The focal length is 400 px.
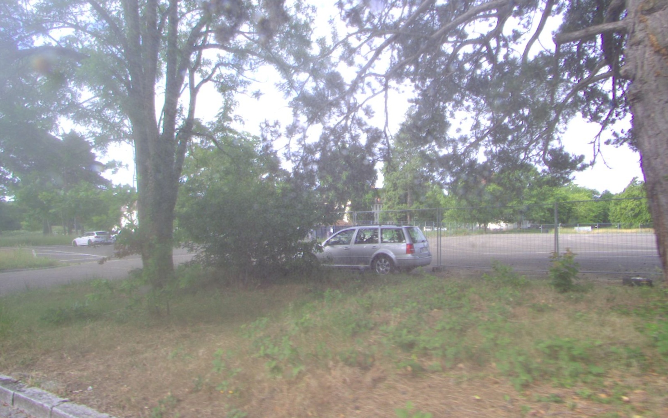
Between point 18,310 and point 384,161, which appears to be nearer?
point 18,310

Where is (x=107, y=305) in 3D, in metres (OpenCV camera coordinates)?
(-3.70, 1.52, 6.69)

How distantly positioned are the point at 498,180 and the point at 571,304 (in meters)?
6.45

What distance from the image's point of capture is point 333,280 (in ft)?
30.9

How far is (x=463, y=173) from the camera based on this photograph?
11.9m

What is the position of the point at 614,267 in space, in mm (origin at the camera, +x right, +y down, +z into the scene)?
(9575, 1900, 13383)

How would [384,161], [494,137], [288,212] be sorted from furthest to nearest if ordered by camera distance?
[494,137] > [384,161] > [288,212]

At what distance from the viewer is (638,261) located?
50.3ft

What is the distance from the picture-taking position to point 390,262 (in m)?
11.1

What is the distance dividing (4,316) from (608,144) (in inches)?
550

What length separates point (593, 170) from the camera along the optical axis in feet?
31.7

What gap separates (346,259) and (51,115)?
301 inches

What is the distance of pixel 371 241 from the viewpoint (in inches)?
485

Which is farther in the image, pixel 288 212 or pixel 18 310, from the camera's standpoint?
pixel 288 212

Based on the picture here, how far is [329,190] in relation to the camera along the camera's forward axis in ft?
28.9

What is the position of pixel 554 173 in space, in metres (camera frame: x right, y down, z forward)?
(5.96, -0.93, 10.76)

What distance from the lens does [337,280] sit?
898 cm

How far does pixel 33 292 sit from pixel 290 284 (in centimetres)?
499

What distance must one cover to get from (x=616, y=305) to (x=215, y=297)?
6.76 meters

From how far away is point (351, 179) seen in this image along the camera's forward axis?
1014 centimetres

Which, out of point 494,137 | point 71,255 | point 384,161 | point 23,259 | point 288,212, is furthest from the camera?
point 71,255

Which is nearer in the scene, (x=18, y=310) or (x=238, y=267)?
(x=18, y=310)

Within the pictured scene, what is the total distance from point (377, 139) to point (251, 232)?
3.46 m
